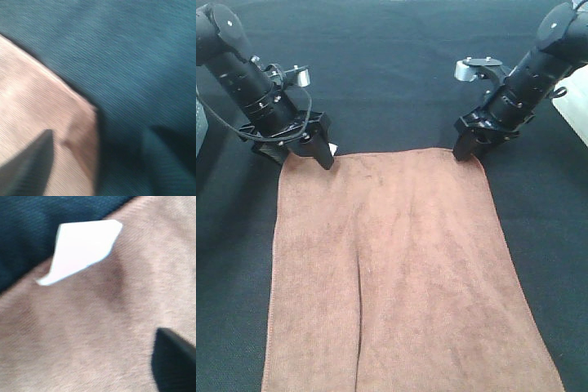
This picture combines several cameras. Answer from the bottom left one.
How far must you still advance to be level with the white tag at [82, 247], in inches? The gripper's remaining advance to be level with the white tag at [82, 247] is 0.6 in.
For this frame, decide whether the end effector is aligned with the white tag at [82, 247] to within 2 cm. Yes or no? no
